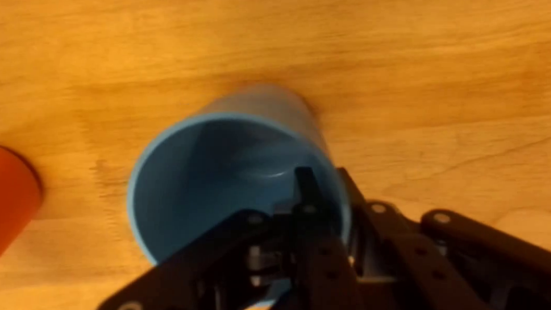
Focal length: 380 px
Q: the spot at (343, 262) or the spot at (57, 77) nearer to camera
A: the spot at (343, 262)
Q: what's the real distance the spot at (57, 77) to the spot at (216, 299)
Give it in centimetres.
A: 16.9 cm
Q: In this picture, how far from the camera is the spot at (77, 259), in centimetres?
A: 25.4 cm
Q: Which one is closer to the lens, the spot at (346, 295) or the spot at (464, 132), in this image?
A: the spot at (346, 295)
Q: depth of the spot at (285, 45)
Give it in centimetres.
A: 19.0 cm
